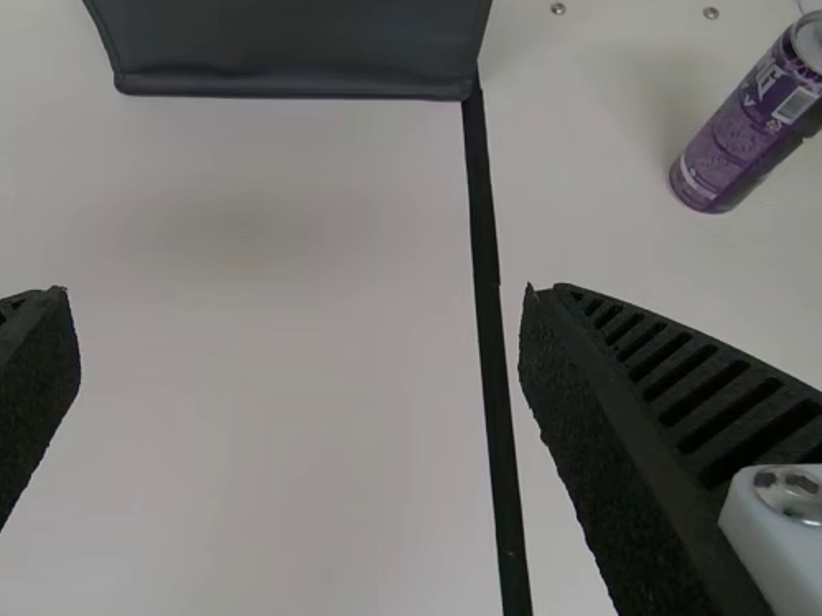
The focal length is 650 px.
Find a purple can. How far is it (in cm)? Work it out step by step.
Location: (756, 132)
Opposite edges: (743, 79), (804, 140)
Apparent size = √((804 − 743)² + (140 − 79)²) = 86 px
Actual size ≈ 5.4 cm
Depth = focal length × actual size / apparent size = 650 × 5.4 / 86 = 40.8 cm
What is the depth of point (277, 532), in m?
0.397
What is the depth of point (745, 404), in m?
0.078
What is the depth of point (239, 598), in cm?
38.2
